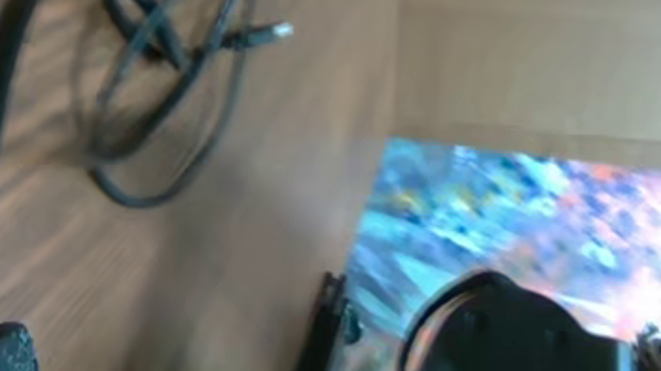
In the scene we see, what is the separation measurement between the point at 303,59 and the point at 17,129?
10.65 inches

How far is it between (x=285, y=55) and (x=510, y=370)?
9.13 inches

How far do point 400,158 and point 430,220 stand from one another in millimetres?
133

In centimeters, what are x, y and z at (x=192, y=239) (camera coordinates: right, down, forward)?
(-6.2, 2.4, 27.8)

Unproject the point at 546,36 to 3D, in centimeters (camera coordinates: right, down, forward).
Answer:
(28.9, -19.9, 80.4)

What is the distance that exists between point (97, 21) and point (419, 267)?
991mm

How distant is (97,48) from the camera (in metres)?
0.187

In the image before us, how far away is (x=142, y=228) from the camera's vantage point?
0.232 m

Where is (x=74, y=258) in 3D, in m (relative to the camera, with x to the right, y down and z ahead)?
(-0.079, 0.022, 0.193)

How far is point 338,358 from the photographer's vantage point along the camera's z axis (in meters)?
0.553

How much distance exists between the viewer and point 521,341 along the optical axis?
213 mm

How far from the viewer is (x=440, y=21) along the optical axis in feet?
2.715

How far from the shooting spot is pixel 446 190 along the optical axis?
3.365ft

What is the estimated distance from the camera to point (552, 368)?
0.680ft

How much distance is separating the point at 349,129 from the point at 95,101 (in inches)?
16.46

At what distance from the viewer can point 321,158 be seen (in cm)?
50.5

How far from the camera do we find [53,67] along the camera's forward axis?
169 mm

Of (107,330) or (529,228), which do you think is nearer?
(107,330)

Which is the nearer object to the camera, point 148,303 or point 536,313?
point 536,313

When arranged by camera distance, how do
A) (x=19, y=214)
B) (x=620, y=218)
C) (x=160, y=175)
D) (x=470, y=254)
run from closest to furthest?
(x=19, y=214), (x=160, y=175), (x=620, y=218), (x=470, y=254)

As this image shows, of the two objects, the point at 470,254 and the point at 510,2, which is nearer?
the point at 510,2

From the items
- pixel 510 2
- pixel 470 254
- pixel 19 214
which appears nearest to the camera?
pixel 19 214

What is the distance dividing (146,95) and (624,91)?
0.764m
